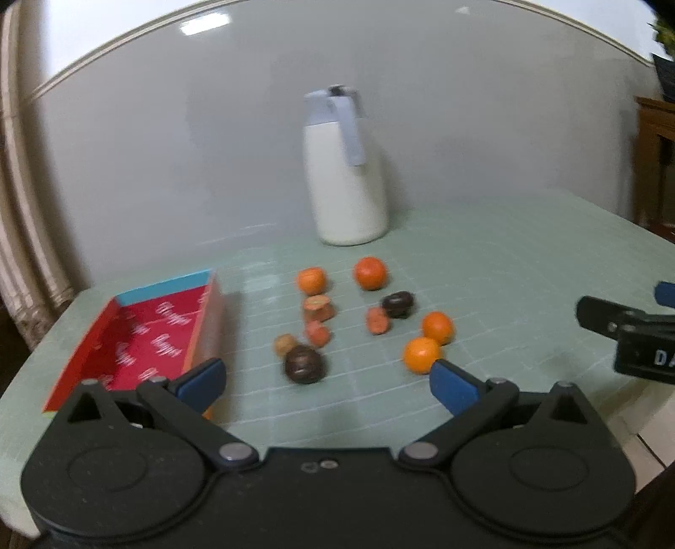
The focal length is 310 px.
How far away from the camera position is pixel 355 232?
1.641 feet

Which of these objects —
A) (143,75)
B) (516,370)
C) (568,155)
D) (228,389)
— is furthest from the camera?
(568,155)

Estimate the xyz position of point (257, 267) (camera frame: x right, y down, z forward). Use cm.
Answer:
(-12.2, -3.2, 50.7)

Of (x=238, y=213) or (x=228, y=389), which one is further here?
(x=238, y=213)

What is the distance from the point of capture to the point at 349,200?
0.473 m

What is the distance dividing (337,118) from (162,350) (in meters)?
0.393

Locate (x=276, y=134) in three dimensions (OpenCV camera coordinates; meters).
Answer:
(-0.107, -0.290, 0.545)

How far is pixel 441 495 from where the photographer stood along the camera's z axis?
46 mm

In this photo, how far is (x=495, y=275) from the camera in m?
0.365

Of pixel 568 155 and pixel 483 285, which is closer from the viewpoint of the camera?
pixel 483 285

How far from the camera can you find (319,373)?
0.262m

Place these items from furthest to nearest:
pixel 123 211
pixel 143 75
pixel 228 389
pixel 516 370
1. pixel 123 211
2. pixel 143 75
3. pixel 228 389
4. pixel 516 370

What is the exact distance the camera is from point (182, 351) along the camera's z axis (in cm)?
32.4

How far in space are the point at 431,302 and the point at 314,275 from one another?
0.143 meters

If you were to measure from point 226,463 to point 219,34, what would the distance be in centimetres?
67.4

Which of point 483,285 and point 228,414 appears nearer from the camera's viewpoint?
point 228,414

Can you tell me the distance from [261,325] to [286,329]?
0.109 ft

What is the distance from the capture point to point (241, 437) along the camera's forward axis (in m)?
0.222

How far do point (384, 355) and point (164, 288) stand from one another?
0.294 meters

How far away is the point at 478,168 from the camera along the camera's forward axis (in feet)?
2.043

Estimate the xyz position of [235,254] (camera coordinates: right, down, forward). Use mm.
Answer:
(-185, -62, 582)

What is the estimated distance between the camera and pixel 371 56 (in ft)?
1.612

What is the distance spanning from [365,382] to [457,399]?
0.514 ft
